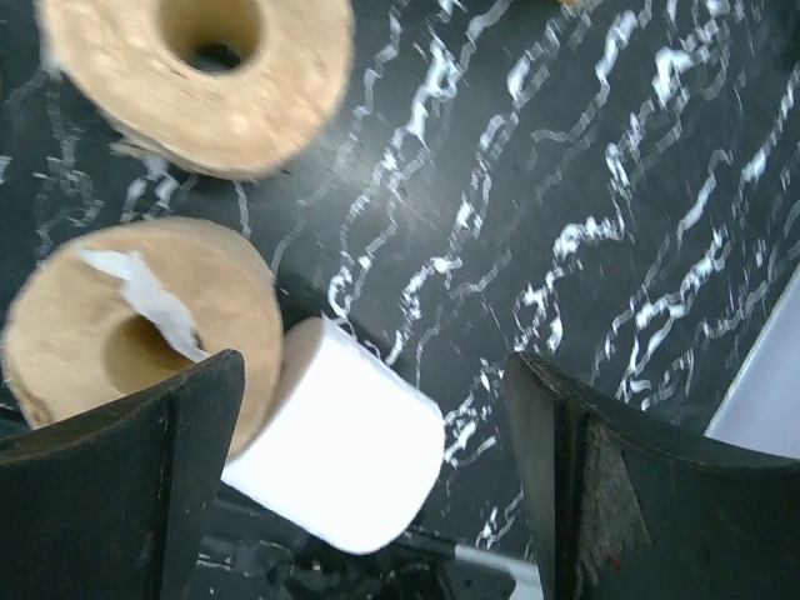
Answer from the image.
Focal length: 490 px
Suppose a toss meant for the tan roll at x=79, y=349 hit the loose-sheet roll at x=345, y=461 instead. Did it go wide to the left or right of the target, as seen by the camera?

right

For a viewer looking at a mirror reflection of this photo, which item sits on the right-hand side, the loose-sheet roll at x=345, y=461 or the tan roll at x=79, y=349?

the tan roll

